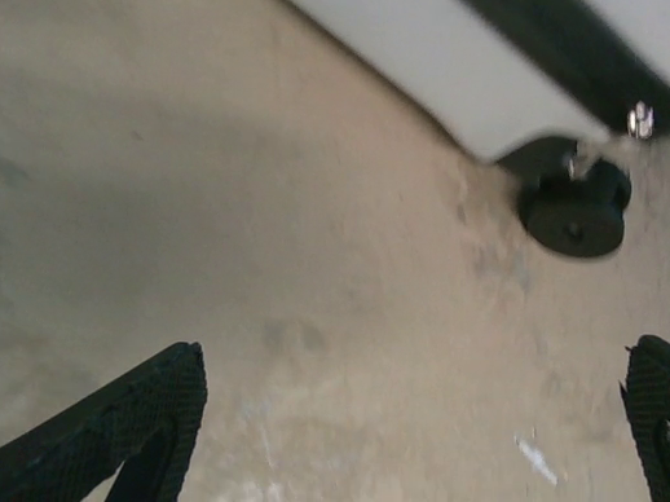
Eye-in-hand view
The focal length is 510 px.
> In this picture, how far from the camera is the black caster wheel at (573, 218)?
Around 29.6 cm.
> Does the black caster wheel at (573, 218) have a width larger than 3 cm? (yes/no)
Yes.
